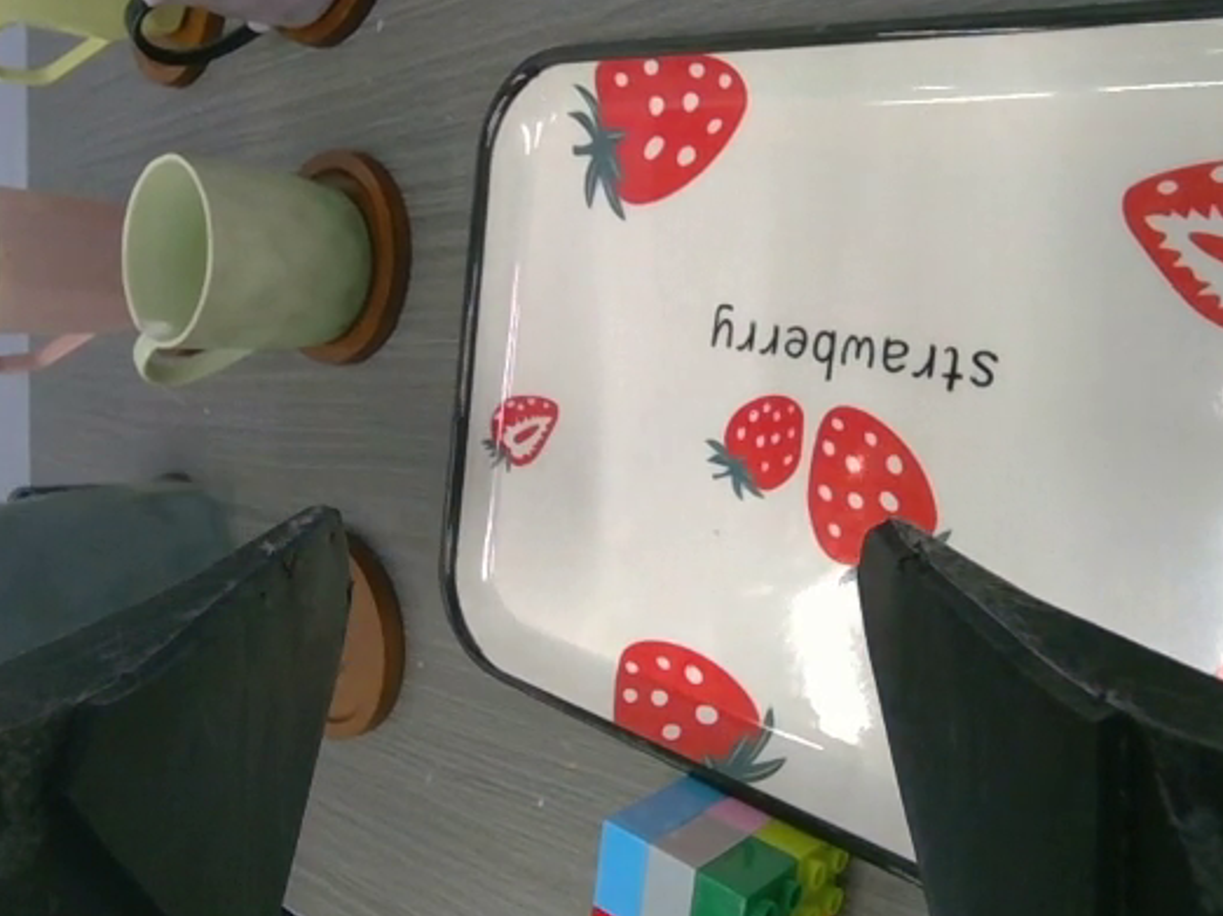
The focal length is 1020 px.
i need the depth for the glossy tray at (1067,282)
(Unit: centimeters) Around 30 centimeters.
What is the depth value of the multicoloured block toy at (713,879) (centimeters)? I'd estimate 31 centimeters.
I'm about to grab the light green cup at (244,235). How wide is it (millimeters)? It's about 116 millimeters across.
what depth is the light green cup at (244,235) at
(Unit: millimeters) Around 442 millimeters.
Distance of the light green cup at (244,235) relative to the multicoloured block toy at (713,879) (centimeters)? I'd say 32 centimeters.
